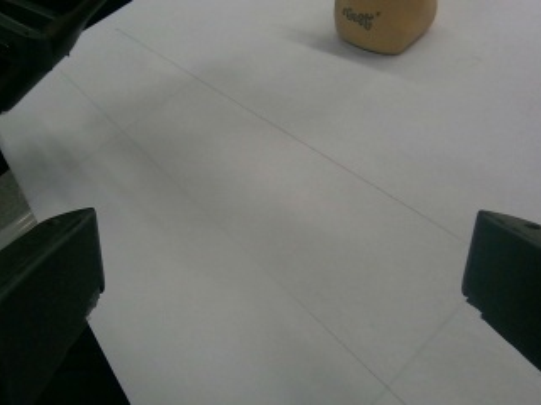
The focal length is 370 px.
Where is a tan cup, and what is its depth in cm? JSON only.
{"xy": [381, 26], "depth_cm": 29.6}
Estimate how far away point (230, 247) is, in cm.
25.0
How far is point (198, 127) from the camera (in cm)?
33.0
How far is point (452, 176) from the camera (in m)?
0.24
